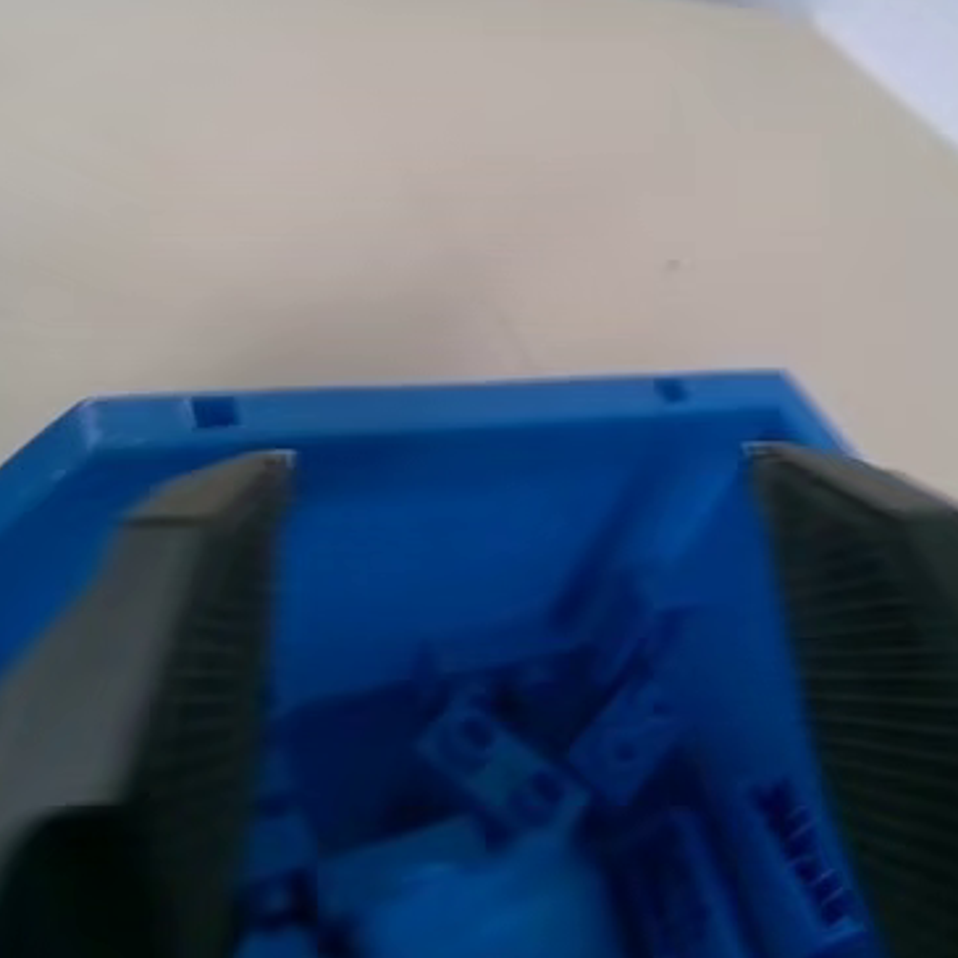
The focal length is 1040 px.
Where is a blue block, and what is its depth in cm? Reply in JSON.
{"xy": [681, 912], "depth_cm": 20.2}
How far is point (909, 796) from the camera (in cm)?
7.3
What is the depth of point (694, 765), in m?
0.224
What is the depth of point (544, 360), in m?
0.362
